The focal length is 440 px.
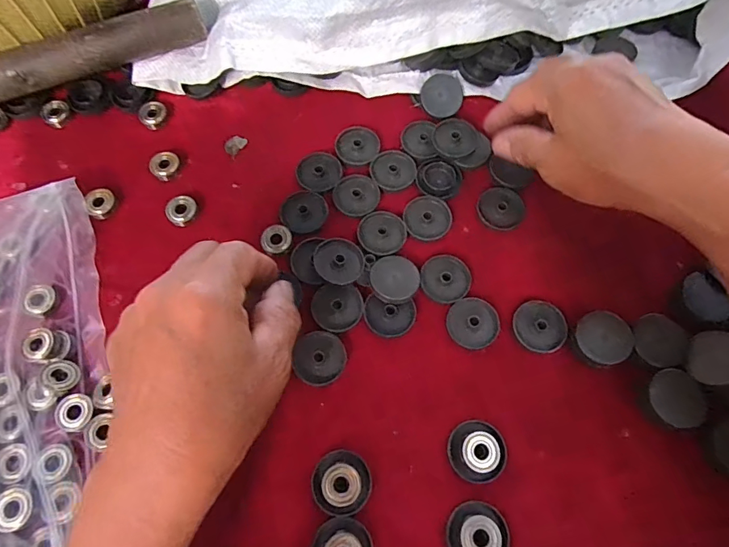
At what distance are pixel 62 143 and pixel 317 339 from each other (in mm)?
257

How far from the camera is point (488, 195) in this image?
32.0 cm

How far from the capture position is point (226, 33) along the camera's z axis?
1.045ft

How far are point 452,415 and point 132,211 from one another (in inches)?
10.38

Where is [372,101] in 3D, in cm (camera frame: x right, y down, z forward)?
(0.6, -13.5, 34.6)

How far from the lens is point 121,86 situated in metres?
0.353

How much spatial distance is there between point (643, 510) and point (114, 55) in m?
0.451

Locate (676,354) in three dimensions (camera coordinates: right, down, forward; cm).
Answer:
(19.2, 5.0, 27.1)

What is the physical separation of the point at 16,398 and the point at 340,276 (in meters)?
0.206

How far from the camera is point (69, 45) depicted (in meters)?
0.309

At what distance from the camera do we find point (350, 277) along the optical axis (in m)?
0.294

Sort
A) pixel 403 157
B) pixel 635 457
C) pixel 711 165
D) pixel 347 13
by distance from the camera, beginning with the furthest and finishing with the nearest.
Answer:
1. pixel 403 157
2. pixel 347 13
3. pixel 635 457
4. pixel 711 165

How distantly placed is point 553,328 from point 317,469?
0.171 meters

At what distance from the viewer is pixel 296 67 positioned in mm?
330

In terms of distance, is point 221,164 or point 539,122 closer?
point 539,122

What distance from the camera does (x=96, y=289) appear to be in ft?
0.972

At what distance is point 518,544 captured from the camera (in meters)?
0.244

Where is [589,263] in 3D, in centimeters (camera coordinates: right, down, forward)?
(15.5, -0.7, 30.6)

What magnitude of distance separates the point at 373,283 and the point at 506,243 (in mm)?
99

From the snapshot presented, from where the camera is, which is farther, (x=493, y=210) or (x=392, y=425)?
(x=493, y=210)

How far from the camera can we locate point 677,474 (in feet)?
0.821

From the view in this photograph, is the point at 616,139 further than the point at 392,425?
No

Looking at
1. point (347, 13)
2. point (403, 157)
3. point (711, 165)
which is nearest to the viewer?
point (711, 165)
